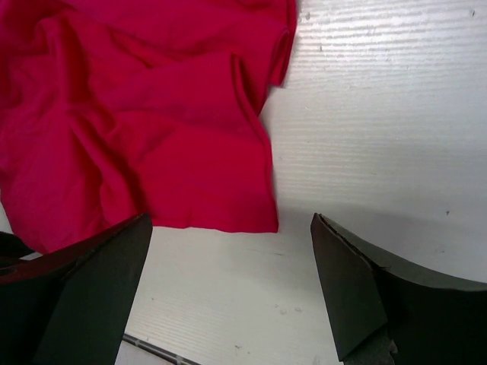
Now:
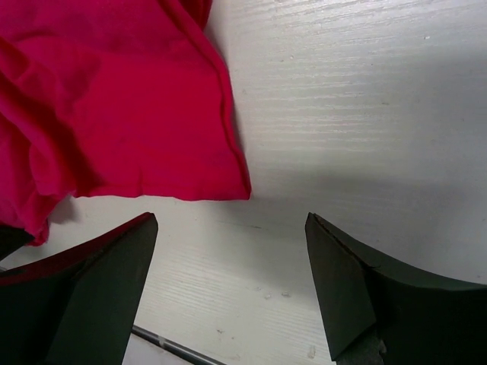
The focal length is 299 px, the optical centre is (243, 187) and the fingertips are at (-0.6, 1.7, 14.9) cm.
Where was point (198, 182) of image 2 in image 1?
[237, 219]
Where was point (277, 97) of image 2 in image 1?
[303, 164]
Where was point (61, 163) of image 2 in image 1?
[129, 198]
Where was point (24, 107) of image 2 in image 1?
[106, 155]
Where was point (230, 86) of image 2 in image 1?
[271, 154]
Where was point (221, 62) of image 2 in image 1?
[266, 138]
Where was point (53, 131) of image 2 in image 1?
[125, 174]
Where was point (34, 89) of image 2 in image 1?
[115, 144]
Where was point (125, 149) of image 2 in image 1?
[182, 191]
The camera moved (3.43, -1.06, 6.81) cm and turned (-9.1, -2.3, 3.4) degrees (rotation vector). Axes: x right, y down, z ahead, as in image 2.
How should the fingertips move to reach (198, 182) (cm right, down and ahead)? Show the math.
Match in image 1: (237, 219)
Lens distortion: small
Corrected for the turn = (237, 219) rotated by (9.1, 2.3, -3.4) degrees = (250, 171)
Shift in x = 250 - 198 = 52 px
Pixels from centre = 250 - 243 = 7 px
Depth = (focal length * move right - pixels from centre * move ahead) / shift = (299 * 3.43 - 7 * 6.81) / 52 = (1025.57 - 47.67) / 52 = 977.9 / 52 = 18.8 cm
Right of the camera = (x - centre x) * depth / focal length = (198 - 243) * 18.8 / 299 = -2.8 cm
Down from the camera = (y - centre y) * depth / focal length = (182 - 187) * 18.8 / 299 = -0.3 cm
Offset = (right, down, depth) - fingertips = (-2.8, -0.3, 18.8) - (-0.6, 1.7, 14.9) = (-2.2, -2.0, 3.9) cm
Would the fingertips close on that exact spot? no
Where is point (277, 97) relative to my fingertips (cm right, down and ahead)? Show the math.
Match in image 1: (303, 164)
Lens distortion: small
Corrected for the turn = (303, 164) rotated by (9.1, 2.3, -3.4) degrees = (314, 111)
Shift in x = 314 - 277 = 37 px
Pixels from centre = 314 - 243 = 71 px
Depth = (focal length * move right - pixels from centre * move ahead) / shift = (299 * 3.43 - 71 * 6.81) / 37 = (1025.57 - 483.51) / 37 = 542.06 / 37 = 14.7 cm
Right of the camera = (x - centre x) * depth / focal length = (277 - 243) * 14.7 / 299 = 1.7 cm
Down from the camera = (y - centre y) * depth / focal length = (97 - 187) * 14.7 / 299 = -4.4 cm
Offset = (right, down, depth) - fingertips = (1.7, -4.4, 14.7) - (-0.6, 1.7, 14.9) = (2.3, -6.1, -0.2) cm
Would the fingertips close on that exact spot? no
